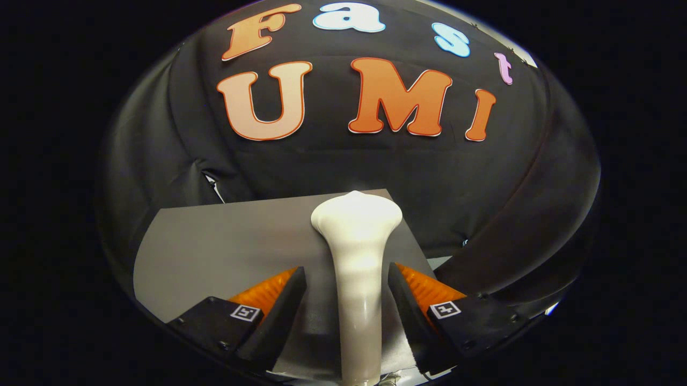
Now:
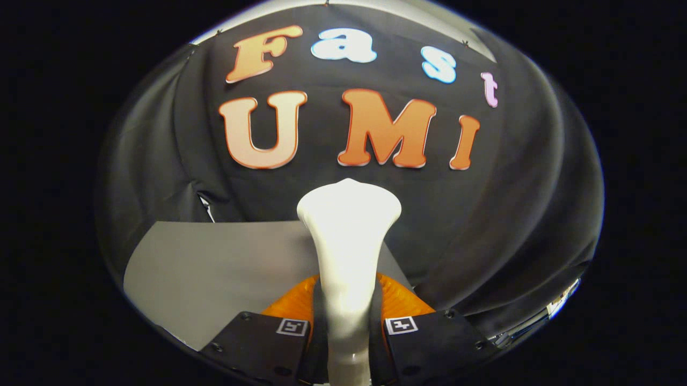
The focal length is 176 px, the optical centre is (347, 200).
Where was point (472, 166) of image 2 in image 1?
[487, 139]
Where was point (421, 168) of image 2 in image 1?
[437, 136]
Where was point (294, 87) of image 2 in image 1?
[298, 58]
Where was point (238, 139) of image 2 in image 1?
[240, 113]
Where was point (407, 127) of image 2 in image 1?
[422, 96]
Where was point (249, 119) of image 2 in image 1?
[250, 92]
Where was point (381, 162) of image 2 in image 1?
[394, 129]
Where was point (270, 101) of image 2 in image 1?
[272, 72]
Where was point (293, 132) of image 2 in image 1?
[299, 102]
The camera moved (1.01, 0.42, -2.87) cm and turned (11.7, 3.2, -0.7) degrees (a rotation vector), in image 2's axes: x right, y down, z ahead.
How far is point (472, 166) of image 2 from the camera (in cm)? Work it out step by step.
In image 1: (487, 139)
Lens distortion: too large to triangulate
Estimated depth ≈ 67.7 cm
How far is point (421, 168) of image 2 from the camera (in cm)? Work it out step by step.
In image 1: (437, 136)
Lens distortion: too large to triangulate
Estimated depth ≈ 66.5 cm
